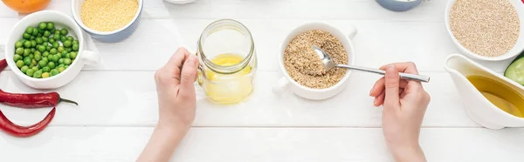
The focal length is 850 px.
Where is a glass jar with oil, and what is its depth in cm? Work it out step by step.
Position in the image: (226, 62)
Edges: (225, 19), (228, 103)
Size in pixels = √((228 − 225)² + (103 − 19)²) = 84 px
True size ≈ 11.9 cm
Distance from the camera = focal length × true size ÷ size in pixels = 850 × 11.9 ÷ 84 = 120.4 cm
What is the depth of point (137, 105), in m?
1.235
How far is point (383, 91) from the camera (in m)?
1.204
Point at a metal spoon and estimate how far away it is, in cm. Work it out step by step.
Position in the image: (368, 70)
Edges: (314, 50), (429, 81)
Size in pixels = √((429 − 314)² + (81 − 50)²) = 119 px
True size ≈ 16.9 cm
Distance from the camera = focal length × true size ÷ size in pixels = 850 × 16.9 ÷ 119 = 120.7 cm
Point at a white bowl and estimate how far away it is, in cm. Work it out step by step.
Position in the image: (306, 90)
Edges: (292, 91), (351, 26)
Size in pixels = √((351 − 292)² + (91 − 26)²) = 88 px
True size ≈ 12.5 cm
Distance from the camera = focal length × true size ÷ size in pixels = 850 × 12.5 ÷ 88 = 120.7 cm
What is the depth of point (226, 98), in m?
1.226
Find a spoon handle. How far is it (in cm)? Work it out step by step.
Position in the image: (384, 72)
Edges: (336, 65), (429, 79)
Size in pixels = √((429 − 336)² + (79 − 65)²) = 94 px
True size ≈ 12.8 cm
Distance from the camera = focal length × true size ÷ size in pixels = 850 × 12.8 ÷ 94 = 115.7 cm
